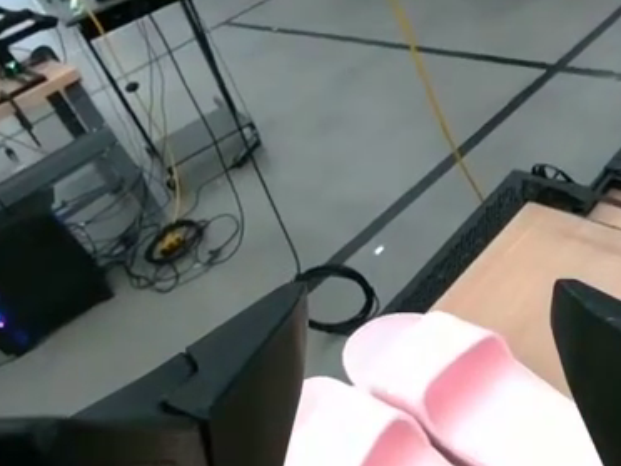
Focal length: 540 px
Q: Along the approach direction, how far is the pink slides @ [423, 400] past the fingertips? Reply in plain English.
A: Looking down the gripper's axis, the fingertips are behind the pink slides @ [423, 400] by 230 mm.
